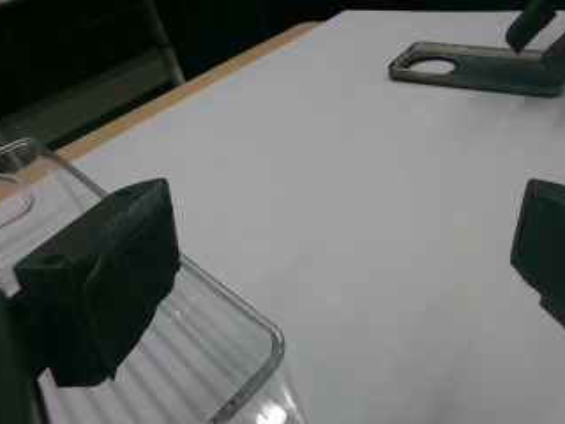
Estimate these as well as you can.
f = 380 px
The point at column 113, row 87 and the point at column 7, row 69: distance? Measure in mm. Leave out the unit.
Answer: 364
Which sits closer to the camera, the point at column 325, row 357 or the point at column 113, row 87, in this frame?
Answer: point at column 325, row 357
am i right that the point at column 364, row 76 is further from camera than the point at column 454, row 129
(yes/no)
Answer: Yes
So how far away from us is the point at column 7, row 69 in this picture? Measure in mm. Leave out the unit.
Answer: 1584
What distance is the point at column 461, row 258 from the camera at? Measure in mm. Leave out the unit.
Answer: 206
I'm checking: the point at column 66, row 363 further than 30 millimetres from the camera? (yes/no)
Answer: Yes
